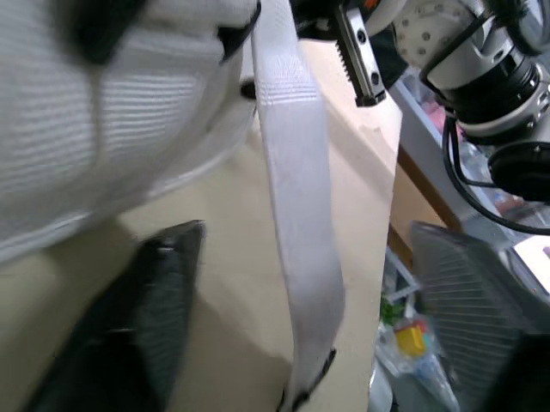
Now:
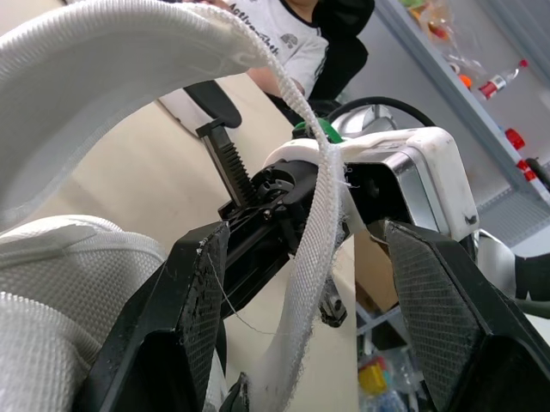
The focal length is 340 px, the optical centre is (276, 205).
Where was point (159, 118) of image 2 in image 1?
out of view
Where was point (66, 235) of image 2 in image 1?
out of view
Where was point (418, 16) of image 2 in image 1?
out of view
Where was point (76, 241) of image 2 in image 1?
out of view
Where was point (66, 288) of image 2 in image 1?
out of view
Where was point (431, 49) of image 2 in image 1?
out of view
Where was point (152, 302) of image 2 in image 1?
on the gripper
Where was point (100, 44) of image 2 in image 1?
out of view
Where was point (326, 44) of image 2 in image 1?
out of view
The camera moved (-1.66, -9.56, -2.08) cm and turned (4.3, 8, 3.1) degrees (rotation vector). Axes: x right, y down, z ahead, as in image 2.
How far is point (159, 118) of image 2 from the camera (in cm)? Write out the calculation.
Same point in image 1: out of view, so can't triangulate
Depth ~ 28.4 cm
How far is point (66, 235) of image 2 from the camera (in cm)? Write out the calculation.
Same point in image 1: out of view, so can't triangulate
Depth ~ 8.7 cm
